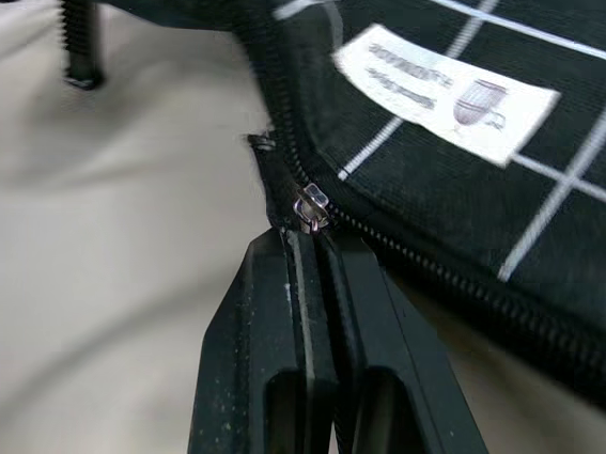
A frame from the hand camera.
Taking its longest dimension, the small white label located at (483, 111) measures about 2.0 inches.
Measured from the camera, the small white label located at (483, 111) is 3.9 inches away.
